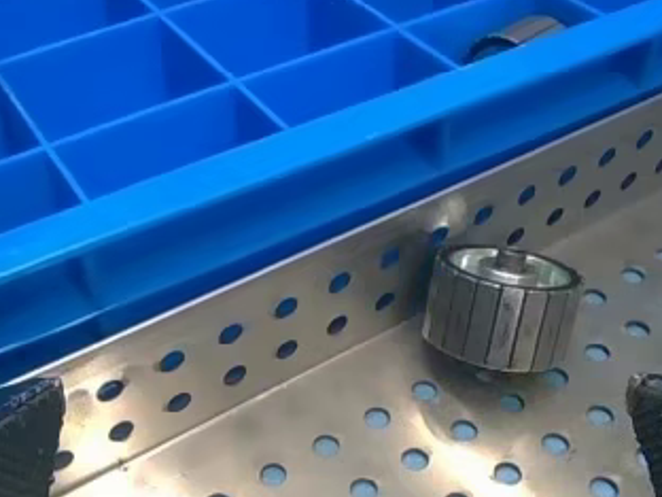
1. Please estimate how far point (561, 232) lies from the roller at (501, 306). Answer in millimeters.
70
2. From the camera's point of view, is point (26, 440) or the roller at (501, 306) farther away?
roller at (501, 306)
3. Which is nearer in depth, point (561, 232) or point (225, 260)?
point (225, 260)
